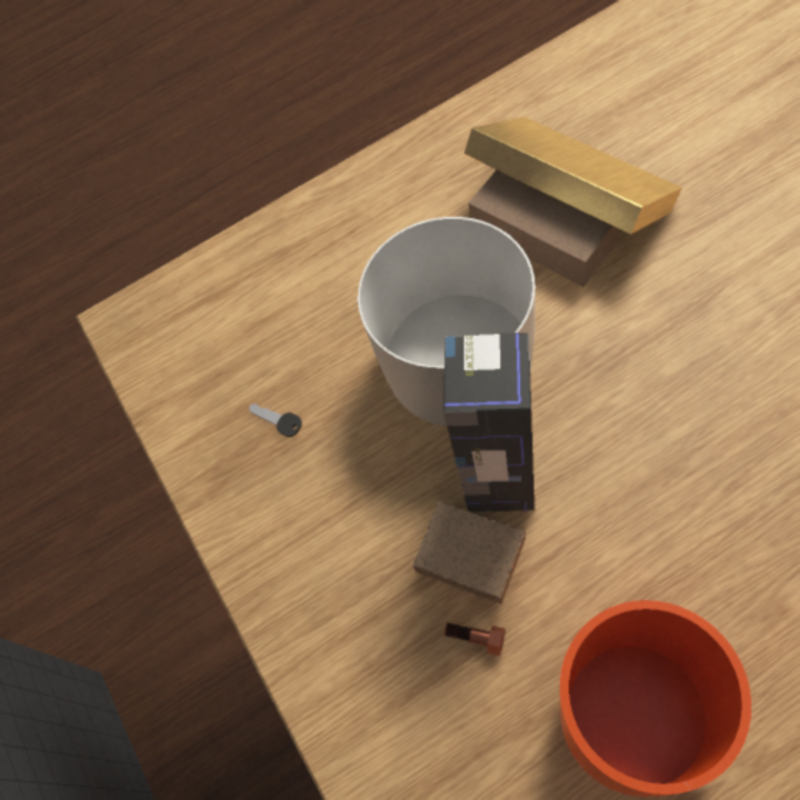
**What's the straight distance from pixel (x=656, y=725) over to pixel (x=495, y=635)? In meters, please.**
0.110

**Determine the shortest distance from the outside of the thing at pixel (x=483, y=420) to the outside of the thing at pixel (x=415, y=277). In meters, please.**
0.016

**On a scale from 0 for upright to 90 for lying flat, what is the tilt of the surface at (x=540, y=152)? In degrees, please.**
54

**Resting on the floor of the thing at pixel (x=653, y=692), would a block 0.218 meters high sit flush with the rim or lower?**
nope

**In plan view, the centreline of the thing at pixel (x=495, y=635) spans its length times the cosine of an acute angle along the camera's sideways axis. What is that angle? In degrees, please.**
15

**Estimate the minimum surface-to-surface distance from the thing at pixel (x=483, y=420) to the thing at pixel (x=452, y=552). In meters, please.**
0.004

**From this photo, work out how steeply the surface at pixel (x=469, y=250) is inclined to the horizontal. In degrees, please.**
89

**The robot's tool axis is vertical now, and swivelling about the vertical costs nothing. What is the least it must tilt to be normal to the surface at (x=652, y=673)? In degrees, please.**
0

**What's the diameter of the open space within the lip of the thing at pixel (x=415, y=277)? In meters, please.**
0.115

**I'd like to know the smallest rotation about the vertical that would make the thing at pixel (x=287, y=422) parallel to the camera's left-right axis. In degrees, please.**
30

